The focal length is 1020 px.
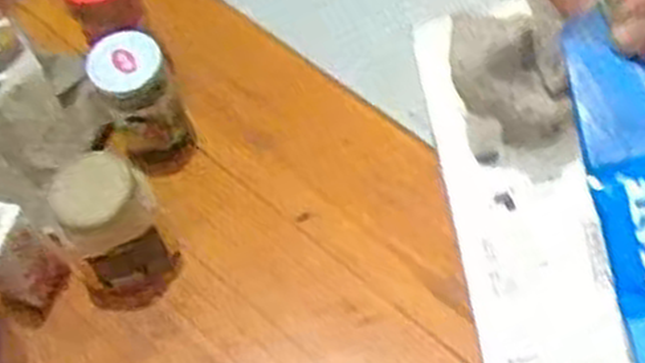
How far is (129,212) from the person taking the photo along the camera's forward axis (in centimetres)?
80.9

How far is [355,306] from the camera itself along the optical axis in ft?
2.758

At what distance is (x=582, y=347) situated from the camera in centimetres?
38.3

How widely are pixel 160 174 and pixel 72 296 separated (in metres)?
0.131

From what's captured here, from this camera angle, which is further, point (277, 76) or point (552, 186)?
point (277, 76)

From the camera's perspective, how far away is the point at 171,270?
88.5 centimetres

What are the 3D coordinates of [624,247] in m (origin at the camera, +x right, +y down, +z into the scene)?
(0.104, 0.023, 0.352)

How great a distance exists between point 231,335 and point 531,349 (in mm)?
482

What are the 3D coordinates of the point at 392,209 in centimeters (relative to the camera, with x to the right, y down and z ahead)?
(6.1, 2.5, 89.4)

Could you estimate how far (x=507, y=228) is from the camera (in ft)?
1.279

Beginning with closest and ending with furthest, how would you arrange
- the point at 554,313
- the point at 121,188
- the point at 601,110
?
the point at 601,110
the point at 554,313
the point at 121,188

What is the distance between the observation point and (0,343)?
33.81 inches

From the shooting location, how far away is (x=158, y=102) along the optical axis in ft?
2.907

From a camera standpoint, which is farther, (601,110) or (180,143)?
(180,143)

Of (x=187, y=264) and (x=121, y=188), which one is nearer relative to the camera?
(x=121, y=188)

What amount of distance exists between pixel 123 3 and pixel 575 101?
62.7 cm

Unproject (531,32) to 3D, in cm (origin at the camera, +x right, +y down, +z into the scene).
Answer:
(7.4, -5.2, 35.7)

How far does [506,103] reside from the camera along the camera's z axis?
363mm

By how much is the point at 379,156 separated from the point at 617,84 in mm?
577

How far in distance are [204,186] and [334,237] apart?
5.08 inches

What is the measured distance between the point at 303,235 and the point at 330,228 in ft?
0.078

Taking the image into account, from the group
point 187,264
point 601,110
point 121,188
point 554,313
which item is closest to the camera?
point 601,110

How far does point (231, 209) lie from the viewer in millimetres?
903
